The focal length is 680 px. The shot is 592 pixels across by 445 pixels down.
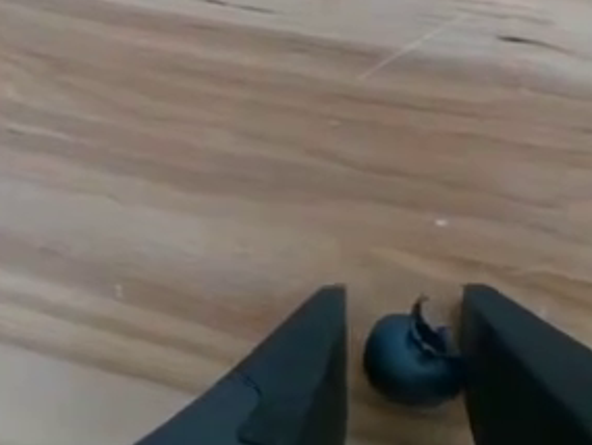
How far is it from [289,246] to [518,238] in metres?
0.04

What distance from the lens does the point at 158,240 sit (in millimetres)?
119

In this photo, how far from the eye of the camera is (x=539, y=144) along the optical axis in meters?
0.11

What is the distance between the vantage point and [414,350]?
103mm

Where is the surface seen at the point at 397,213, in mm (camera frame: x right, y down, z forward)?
(17, -2, 112)

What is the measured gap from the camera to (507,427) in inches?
3.19

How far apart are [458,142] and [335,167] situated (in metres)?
0.02

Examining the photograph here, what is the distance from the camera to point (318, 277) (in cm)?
11.3

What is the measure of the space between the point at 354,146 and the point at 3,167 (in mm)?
62

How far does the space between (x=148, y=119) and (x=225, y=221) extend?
2.2 cm

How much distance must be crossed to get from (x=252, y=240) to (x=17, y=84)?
0.162 feet

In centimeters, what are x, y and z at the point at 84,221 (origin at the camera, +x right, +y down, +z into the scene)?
(-3.7, 0.0, 12.1)

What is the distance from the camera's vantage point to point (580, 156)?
10.9 cm

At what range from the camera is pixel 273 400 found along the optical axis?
68 mm

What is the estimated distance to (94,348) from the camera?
121mm

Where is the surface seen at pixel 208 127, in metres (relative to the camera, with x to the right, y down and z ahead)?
(-0.015, -0.016, 0.117)

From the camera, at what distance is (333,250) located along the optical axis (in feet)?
0.38
